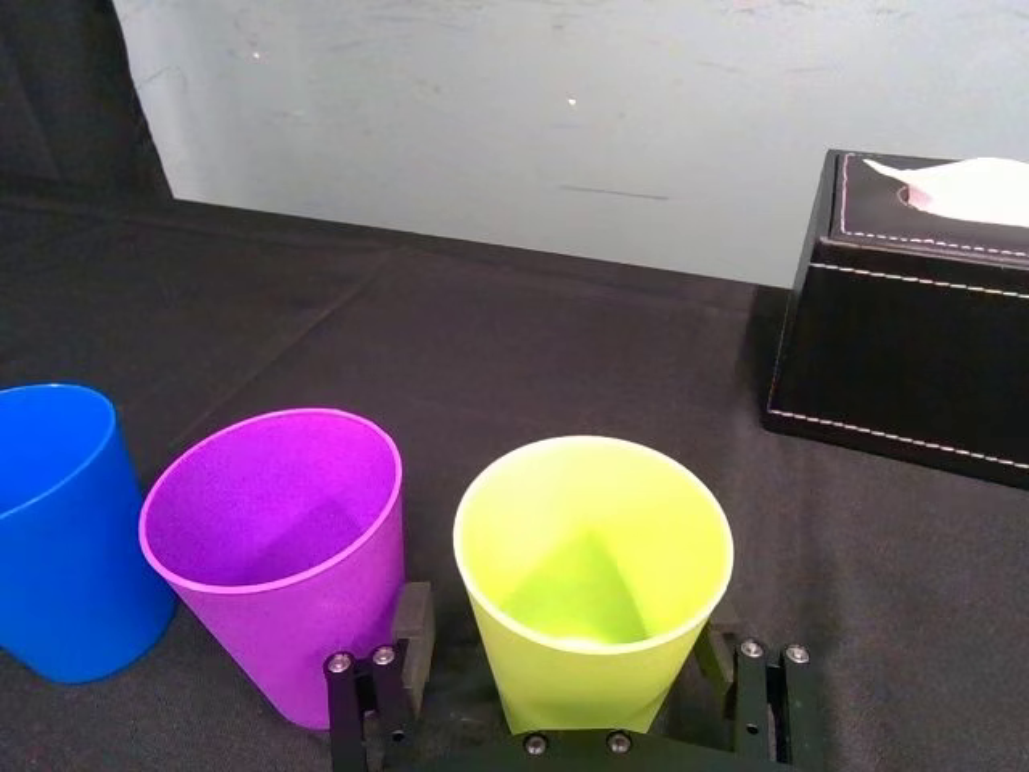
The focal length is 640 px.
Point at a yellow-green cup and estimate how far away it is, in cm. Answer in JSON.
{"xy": [594, 555], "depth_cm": 18.8}
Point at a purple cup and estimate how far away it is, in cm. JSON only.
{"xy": [282, 533], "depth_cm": 20.1}
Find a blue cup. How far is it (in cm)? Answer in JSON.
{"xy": [57, 515], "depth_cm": 16.3}
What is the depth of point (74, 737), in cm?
19.1
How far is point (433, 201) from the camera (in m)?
0.78
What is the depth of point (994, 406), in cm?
25.0
